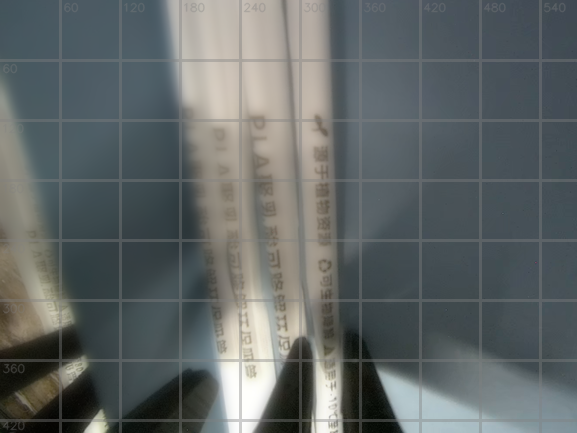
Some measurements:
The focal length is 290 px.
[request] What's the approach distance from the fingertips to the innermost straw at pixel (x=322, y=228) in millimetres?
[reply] 6
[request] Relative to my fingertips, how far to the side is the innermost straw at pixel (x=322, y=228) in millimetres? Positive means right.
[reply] -1
